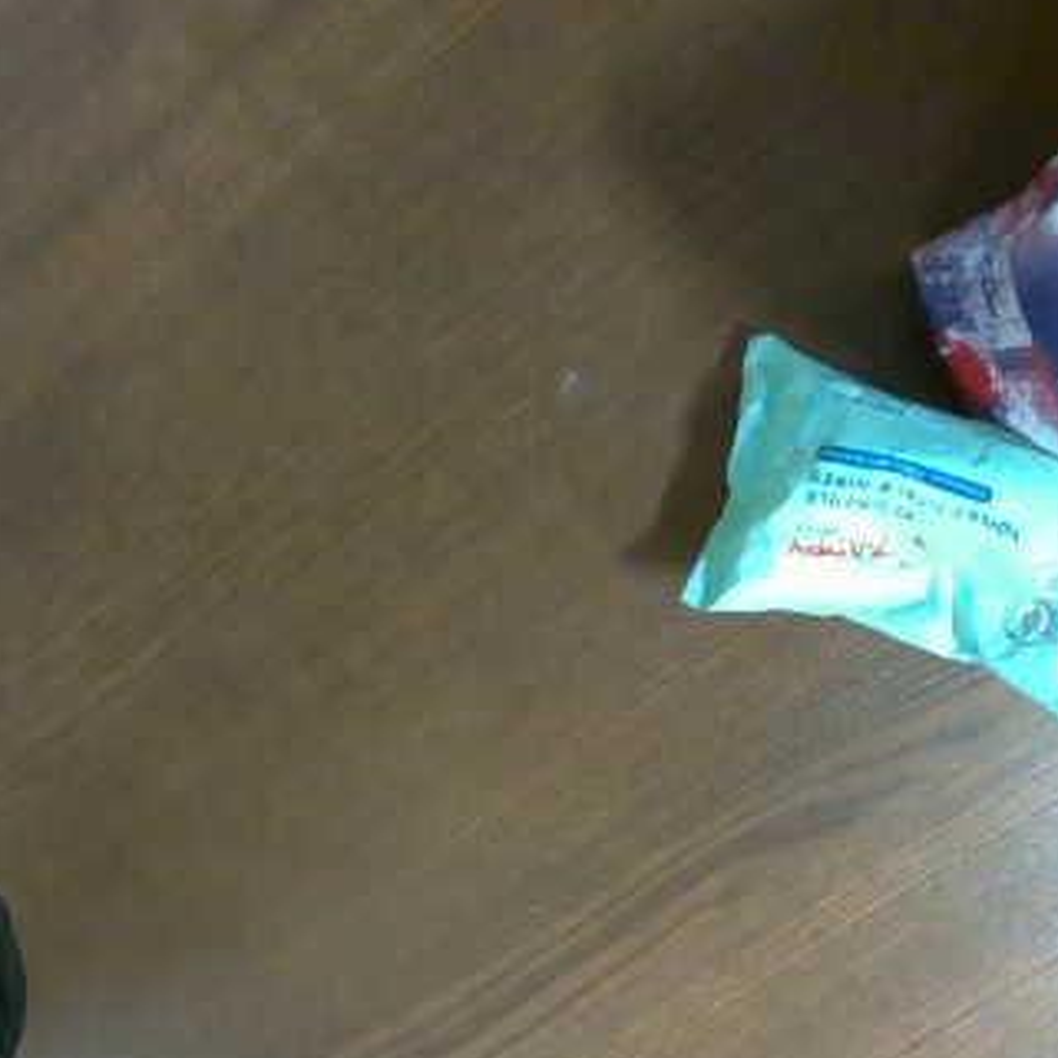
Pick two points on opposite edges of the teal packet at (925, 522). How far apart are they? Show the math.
True size ~ 6.7 cm
Opposite edges: (893, 632), (957, 417)
Size in the image = sqrt((957 - 893)**2 + (632 - 417)**2) = 224 px
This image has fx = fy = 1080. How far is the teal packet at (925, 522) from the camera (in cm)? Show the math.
Depth = focal length * true size / size in the image = 1080 * 6.7 / 224 = 32.3 cm
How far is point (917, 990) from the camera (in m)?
0.34
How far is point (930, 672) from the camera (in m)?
0.34
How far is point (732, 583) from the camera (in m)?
0.32
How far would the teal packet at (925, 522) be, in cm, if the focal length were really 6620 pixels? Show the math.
Depth = focal length * true size / size in the image = 6620 * 6.7 / 224 = 198.0 cm
